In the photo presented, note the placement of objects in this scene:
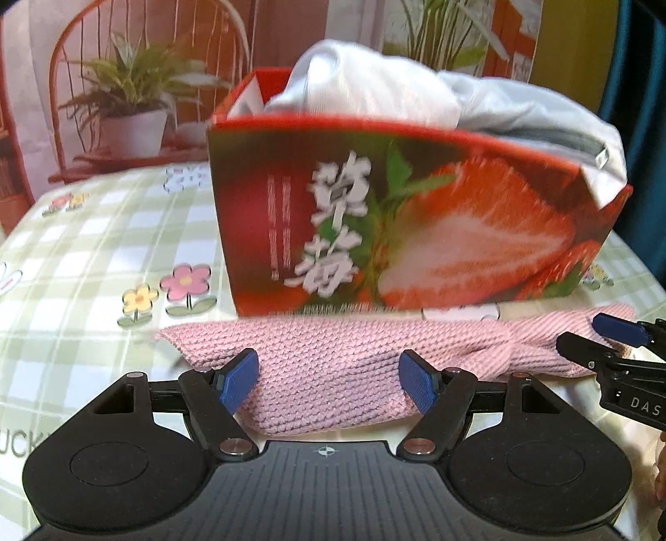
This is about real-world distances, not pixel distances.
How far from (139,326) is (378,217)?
171 millimetres

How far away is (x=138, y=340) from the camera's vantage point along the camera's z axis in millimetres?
176

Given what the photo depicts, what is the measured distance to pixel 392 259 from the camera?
17.5 cm

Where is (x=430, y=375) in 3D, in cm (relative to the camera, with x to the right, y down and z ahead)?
(3.6, 3.4, 10.1)

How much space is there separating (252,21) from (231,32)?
3.7cm

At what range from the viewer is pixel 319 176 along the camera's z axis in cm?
13.4

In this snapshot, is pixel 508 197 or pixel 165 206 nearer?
pixel 508 197

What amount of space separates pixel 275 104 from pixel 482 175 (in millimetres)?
106

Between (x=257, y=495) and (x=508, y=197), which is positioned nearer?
(x=257, y=495)

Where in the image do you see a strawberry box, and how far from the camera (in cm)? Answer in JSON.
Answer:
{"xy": [396, 217], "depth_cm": 15.4}

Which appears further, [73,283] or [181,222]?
[181,222]

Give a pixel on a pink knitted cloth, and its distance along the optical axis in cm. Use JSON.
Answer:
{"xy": [333, 370], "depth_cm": 13.5}

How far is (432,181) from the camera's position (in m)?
0.140

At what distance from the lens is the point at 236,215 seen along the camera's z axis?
0.470 ft

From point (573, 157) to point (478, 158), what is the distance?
0.090 m

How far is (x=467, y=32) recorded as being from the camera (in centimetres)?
35.9

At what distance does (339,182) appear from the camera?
0.137m

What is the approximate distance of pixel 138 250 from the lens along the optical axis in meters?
0.240

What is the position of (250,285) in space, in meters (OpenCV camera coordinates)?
(-0.045, 0.004, 0.177)
